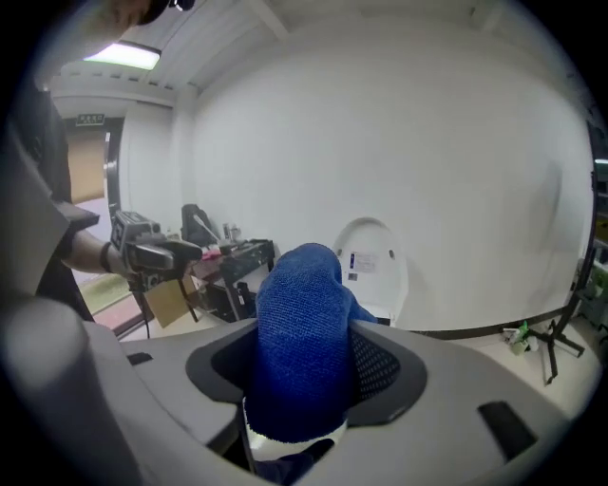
Query: camera to the cloth at pixel (302,331) distance pls
[meters] Number only.
Result: 0.078
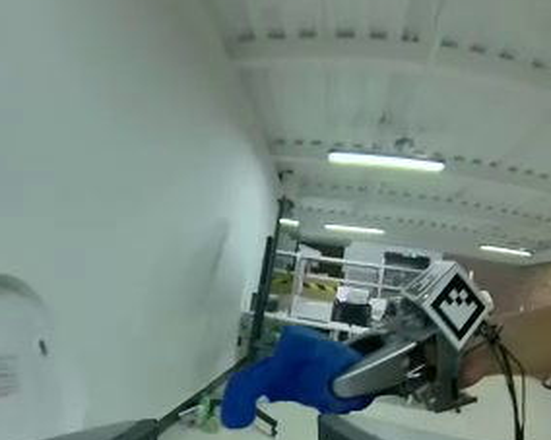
Query: camera to the surface at (408,313) distance pls
[meters] Number only.
Result: 0.314
